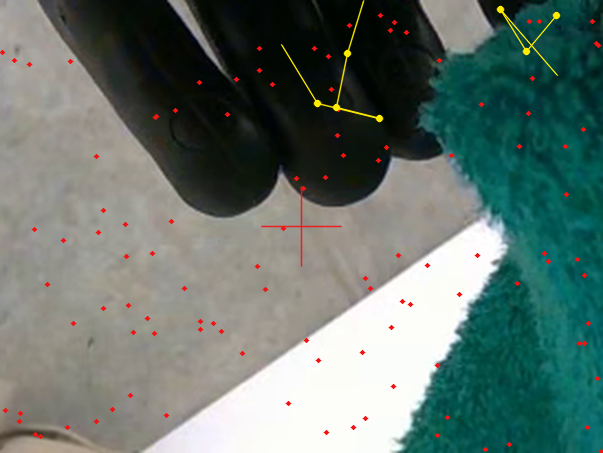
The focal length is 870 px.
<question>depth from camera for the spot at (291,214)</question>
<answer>75.3 cm</answer>
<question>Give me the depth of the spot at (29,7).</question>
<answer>66.8 cm</answer>
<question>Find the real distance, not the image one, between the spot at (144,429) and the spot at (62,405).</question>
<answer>6.8 cm</answer>
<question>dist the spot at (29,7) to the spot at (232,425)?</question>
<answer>34.8 cm</answer>
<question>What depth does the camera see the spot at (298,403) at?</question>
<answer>65.4 cm</answer>
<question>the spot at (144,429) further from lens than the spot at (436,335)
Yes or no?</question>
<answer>Yes</answer>
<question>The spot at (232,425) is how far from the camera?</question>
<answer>68.4 cm</answer>
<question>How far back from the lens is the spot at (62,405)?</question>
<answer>71.5 cm</answer>
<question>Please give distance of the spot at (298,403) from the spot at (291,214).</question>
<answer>17.3 cm</answer>
